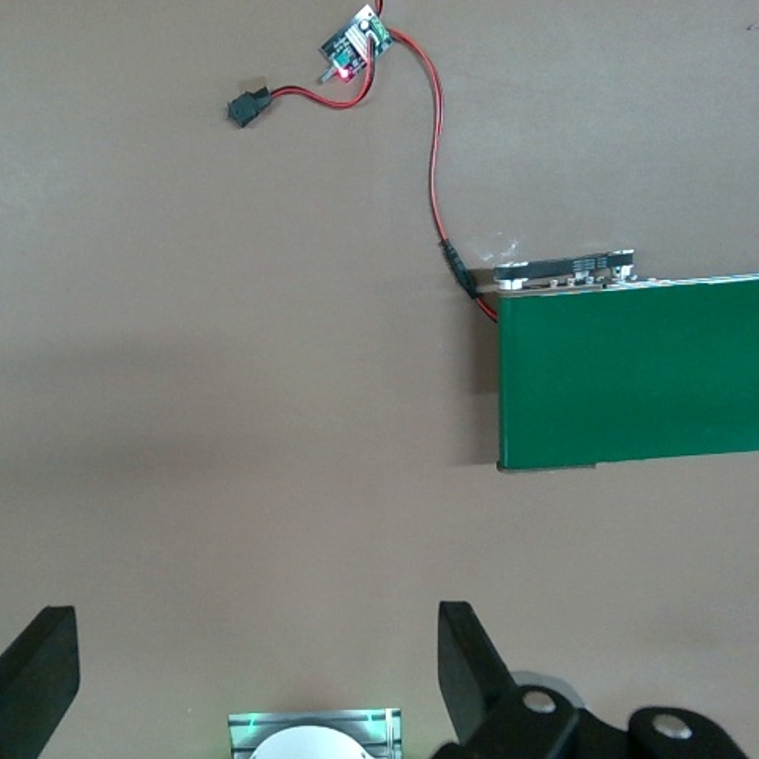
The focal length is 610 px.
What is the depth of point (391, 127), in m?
0.524
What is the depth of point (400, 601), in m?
0.646
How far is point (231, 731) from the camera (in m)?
0.698
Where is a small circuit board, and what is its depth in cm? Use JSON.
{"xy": [347, 51], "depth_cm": 50.4}
